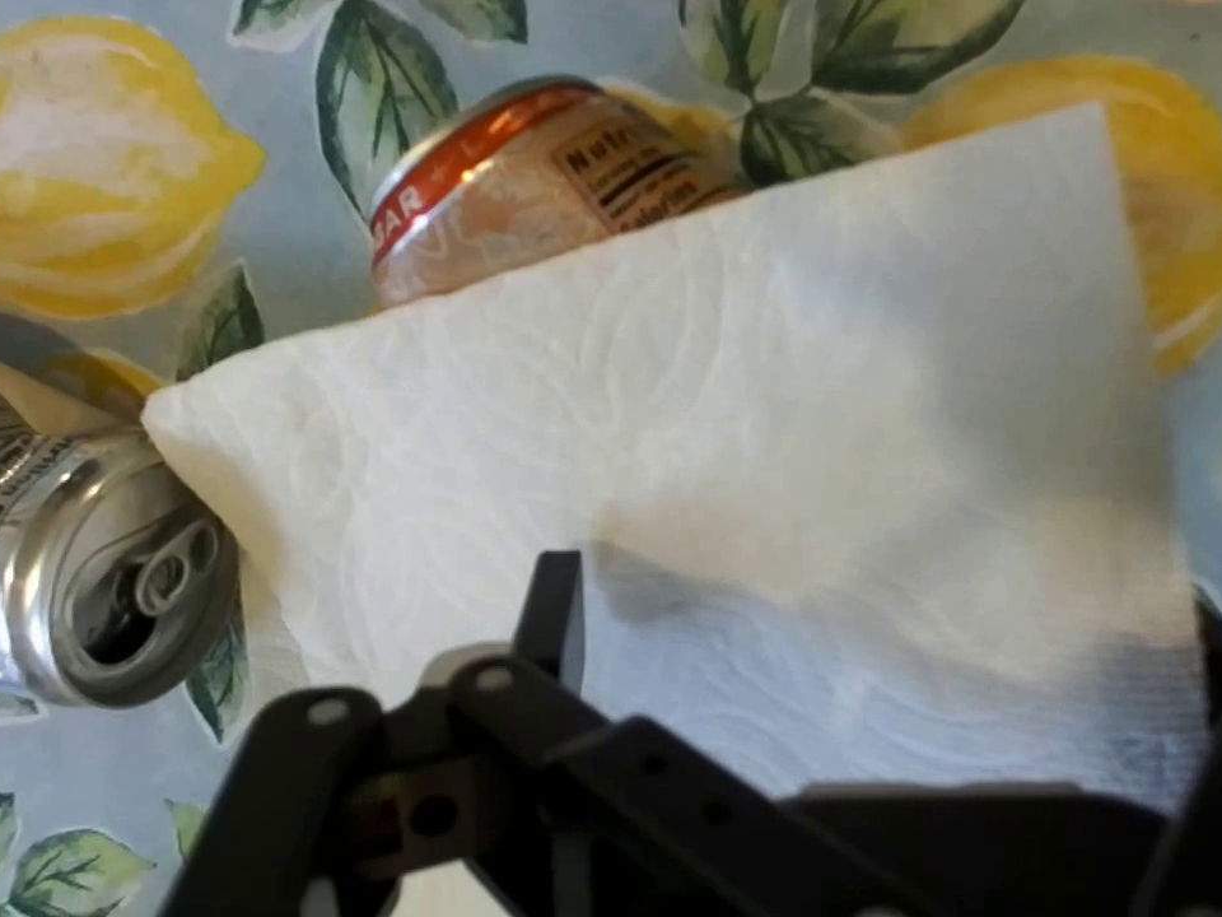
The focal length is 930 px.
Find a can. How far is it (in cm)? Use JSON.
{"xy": [553, 170], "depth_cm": 15.0}
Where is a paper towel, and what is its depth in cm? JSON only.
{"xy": [802, 399], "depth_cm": 13.8}
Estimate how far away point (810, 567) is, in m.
0.145
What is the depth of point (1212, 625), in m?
0.129
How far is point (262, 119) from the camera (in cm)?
21.1
